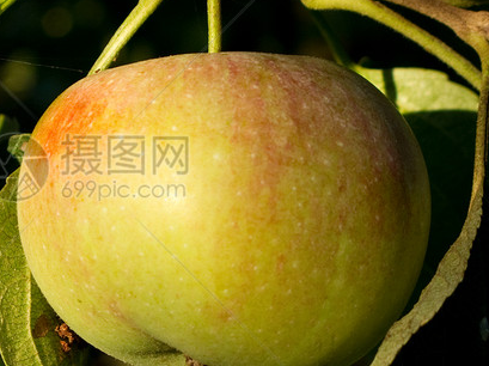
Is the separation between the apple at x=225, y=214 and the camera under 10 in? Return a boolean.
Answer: True
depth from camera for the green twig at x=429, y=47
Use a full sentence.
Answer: Measured from the camera, the green twig at x=429, y=47 is 8.8 in away.
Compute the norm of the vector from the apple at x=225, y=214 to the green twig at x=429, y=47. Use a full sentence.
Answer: Going straight from the apple at x=225, y=214 to the green twig at x=429, y=47 covers 2.2 in.
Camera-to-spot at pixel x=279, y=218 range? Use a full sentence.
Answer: The camera is separated from the spot at pixel x=279, y=218 by 7.7 in.
